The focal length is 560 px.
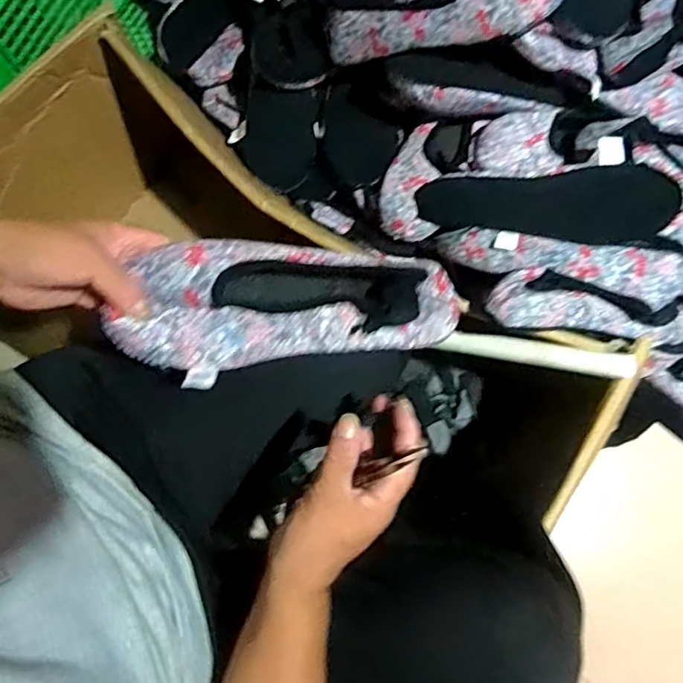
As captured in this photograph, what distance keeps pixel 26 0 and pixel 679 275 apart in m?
0.813

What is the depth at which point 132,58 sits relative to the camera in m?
0.648

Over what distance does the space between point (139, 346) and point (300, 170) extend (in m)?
0.406

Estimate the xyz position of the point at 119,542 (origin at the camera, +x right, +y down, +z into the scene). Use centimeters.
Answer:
(-15.5, 14.1, 39.4)

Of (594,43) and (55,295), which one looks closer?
(55,295)

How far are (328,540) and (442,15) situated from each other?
1.676 ft

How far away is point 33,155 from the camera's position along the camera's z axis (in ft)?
2.311

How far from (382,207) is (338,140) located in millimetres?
121

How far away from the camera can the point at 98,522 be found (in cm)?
39.4

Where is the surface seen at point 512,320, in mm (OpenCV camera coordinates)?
(170, -21, 561)

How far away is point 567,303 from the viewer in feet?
1.860

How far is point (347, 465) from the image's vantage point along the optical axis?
1.263ft

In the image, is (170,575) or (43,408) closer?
(170,575)

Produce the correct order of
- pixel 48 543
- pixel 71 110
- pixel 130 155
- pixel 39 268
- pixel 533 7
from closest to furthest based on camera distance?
pixel 48 543
pixel 39 268
pixel 533 7
pixel 71 110
pixel 130 155

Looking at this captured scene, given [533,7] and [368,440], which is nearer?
[368,440]

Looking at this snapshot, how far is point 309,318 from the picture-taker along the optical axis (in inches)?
16.13

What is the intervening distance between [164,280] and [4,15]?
518mm

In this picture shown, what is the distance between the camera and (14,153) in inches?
26.81

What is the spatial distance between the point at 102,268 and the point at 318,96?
438 millimetres

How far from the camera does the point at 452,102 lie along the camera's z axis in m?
0.612

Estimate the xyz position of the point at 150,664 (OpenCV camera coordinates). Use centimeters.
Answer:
(-11.7, 19.9, 34.7)

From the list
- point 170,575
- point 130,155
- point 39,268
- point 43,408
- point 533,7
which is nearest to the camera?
point 39,268

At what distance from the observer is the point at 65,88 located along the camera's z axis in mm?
677
